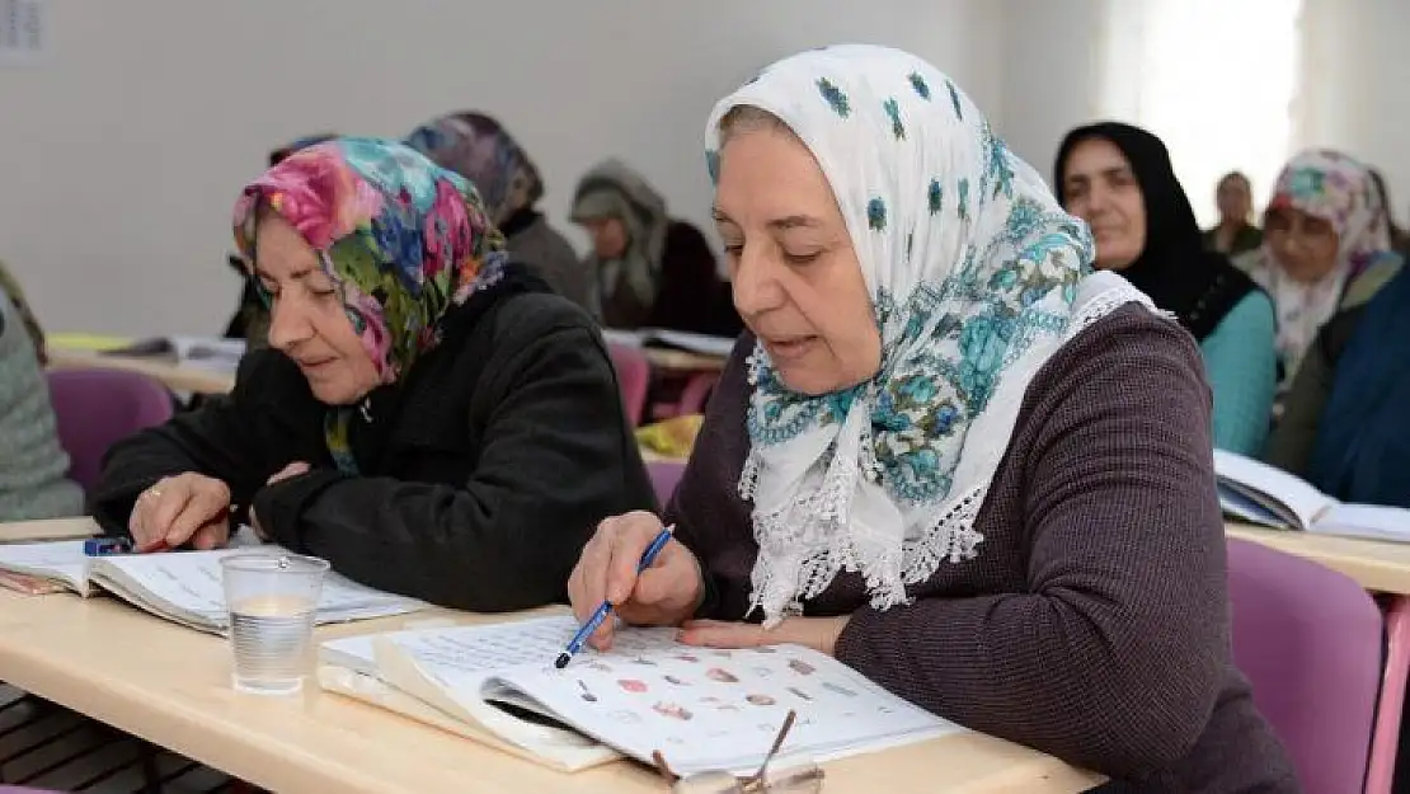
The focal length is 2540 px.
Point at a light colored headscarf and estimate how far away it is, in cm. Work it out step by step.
Pixel: (931, 316)
Endpoints: (872, 604), (944, 75)
Span in the image = sqrt((944 - 872)**2 + (604 - 75)**2) = 534 px
True span ~ 34.8 cm
Depth = focal length * true span / span in the image = 2540 * 34.8 / 534 = 165.5 cm
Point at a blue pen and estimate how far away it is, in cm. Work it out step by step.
Pixel: (607, 604)
Endpoints: (558, 667), (675, 525)
Span in the image = sqrt((675 - 558)**2 + (667 - 525)**2) = 184 px
True span ~ 11.5 cm
Depth = focal length * true span / span in the image = 2540 * 11.5 / 184 = 158.8 cm
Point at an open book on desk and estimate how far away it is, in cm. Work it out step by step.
Pixel: (624, 695)
Endpoints: (324, 667), (957, 729)
Span in the image = sqrt((957 - 324)**2 + (729 - 667)**2) = 636 px
True span ~ 36.0 cm
Depth = focal length * true span / span in the image = 2540 * 36.0 / 636 = 143.8 cm
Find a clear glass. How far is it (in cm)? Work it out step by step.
Pixel: (271, 618)
Endpoints: (268, 694), (273, 553)
Span in the image = sqrt((273 - 268)**2 + (694 - 553)**2) = 141 px
True span ~ 8.4 cm
Depth = focal length * true span / span in the image = 2540 * 8.4 / 141 = 151.3 cm
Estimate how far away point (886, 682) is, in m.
1.520
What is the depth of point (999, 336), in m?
1.629
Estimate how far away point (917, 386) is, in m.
1.643
